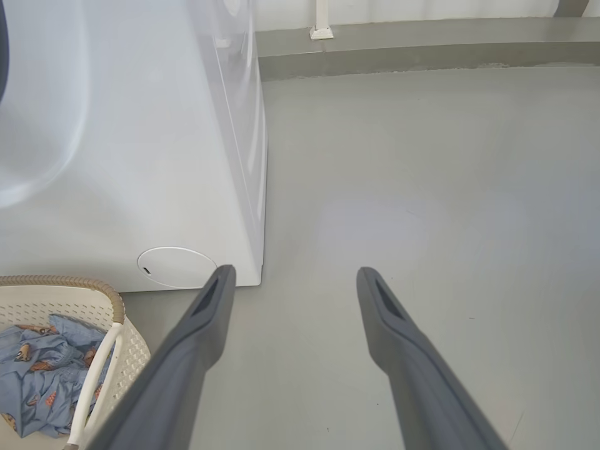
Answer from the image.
Q1. How far is the spot at pixel [290, 204] from where the picture was taken?
A1. 59.2 centimetres

Q2. Which is closer to the camera if you compare the spot at pixel [415, 122] and the spot at pixel [198, 252]?
A2. the spot at pixel [198, 252]

Q3. From the camera's point of view, which is nearer: the spot at pixel [320, 319] or the spot at pixel [444, 212]?
A3. the spot at pixel [320, 319]

Q4. Depth to the spot at pixel [317, 135], please.
A4. 72.8 centimetres

Q5. what's the real distance the spot at pixel [444, 212] to the spot at pixel [320, 319]
A5. 30.5 centimetres

